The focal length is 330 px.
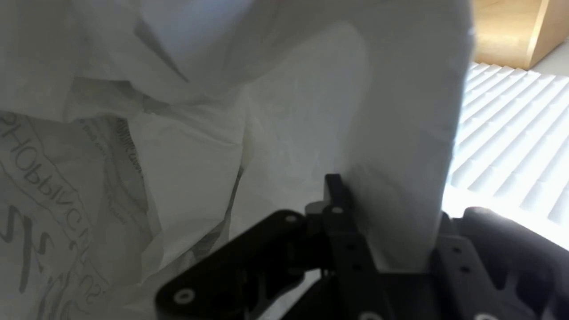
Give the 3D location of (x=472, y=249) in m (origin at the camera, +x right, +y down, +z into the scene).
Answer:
(0.054, 0.026, 0.096)

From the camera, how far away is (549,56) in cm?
147.0

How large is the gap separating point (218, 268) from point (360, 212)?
0.243 feet

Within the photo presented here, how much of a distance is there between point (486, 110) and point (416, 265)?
1.00 metres

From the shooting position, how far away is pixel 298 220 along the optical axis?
4.67 inches

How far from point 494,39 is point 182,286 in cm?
162.5

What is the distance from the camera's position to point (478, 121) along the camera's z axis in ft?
2.87

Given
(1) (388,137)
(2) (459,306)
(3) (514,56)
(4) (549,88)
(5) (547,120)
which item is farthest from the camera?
(3) (514,56)

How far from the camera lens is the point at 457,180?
2.183 ft

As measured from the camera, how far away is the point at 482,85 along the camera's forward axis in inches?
43.11

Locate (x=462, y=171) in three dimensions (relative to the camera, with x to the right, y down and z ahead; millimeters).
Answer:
(371, 21, 691)

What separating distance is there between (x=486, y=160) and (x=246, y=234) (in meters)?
0.75

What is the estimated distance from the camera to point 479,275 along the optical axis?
83mm

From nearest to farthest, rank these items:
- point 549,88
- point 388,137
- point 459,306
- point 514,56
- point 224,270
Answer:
1. point 459,306
2. point 224,270
3. point 388,137
4. point 549,88
5. point 514,56

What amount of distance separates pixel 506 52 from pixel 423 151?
1531 millimetres

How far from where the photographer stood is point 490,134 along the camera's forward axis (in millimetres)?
810

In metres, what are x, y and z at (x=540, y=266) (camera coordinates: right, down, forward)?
(0.074, 0.031, 0.096)

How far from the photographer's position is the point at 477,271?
8.5 centimetres

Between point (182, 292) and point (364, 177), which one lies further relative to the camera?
point (364, 177)

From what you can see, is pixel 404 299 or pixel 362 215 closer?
pixel 404 299

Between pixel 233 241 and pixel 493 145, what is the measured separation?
829 millimetres

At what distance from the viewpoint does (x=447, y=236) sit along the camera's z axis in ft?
0.34

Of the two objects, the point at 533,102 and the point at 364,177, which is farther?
the point at 533,102
